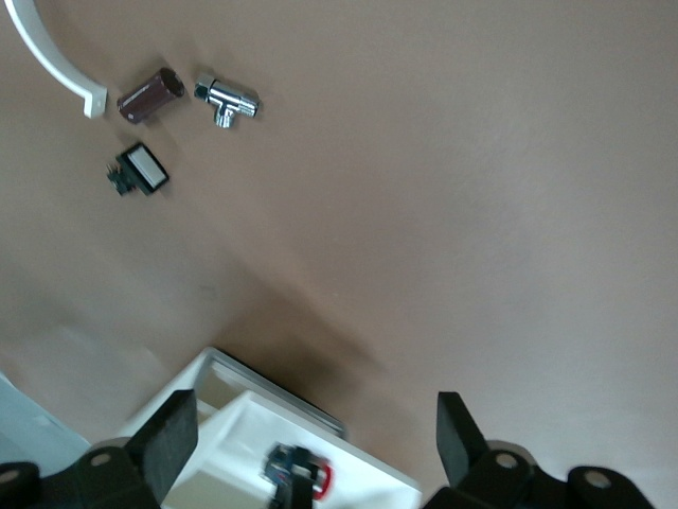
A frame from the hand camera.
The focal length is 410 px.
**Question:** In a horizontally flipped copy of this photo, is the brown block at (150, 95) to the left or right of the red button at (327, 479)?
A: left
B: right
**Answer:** B: right

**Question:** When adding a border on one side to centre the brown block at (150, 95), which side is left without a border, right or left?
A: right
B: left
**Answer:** A: right

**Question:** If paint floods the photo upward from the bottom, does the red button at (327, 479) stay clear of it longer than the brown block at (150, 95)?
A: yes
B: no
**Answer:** B: no

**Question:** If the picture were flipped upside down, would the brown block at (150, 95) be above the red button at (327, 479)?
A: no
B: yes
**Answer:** A: no

